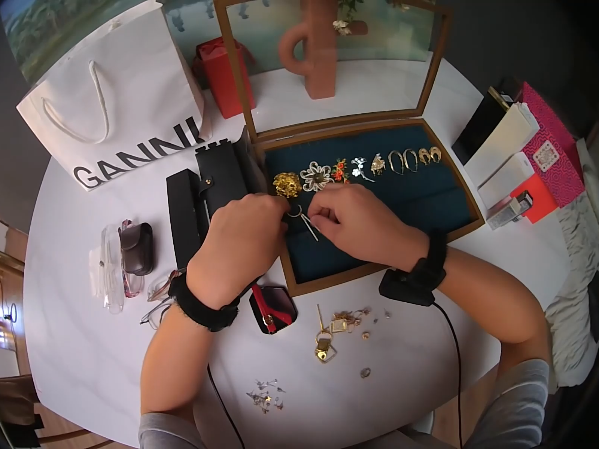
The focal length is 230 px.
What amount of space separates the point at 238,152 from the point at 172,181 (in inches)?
4.90

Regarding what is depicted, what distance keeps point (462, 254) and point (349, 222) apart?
134mm

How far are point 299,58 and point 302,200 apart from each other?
294 millimetres

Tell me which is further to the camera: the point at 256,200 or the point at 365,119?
the point at 365,119

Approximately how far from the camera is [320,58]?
369mm

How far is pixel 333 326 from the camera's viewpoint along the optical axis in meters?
0.287

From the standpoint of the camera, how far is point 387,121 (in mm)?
388

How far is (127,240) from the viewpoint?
290 millimetres

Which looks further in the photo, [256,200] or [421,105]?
[421,105]

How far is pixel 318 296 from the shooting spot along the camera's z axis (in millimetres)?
306

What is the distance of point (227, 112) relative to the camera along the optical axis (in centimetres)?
43.1

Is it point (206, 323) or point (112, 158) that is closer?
point (206, 323)

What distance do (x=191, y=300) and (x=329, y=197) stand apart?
0.586 ft

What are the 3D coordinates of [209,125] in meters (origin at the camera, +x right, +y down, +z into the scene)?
(-0.189, -0.212, 0.433)

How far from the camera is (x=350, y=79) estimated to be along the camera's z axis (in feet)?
1.574

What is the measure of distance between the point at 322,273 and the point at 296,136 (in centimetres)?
23.3

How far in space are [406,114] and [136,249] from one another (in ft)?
1.784

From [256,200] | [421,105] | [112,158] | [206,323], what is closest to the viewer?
[206,323]

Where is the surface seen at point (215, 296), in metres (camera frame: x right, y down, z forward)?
(-0.069, 0.060, 0.175)

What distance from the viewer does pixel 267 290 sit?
30.5cm

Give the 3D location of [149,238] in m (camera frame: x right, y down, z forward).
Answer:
(-0.240, 0.023, 0.313)

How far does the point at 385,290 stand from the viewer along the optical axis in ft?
0.833

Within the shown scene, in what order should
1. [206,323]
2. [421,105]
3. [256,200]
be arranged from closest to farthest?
[206,323] < [256,200] < [421,105]
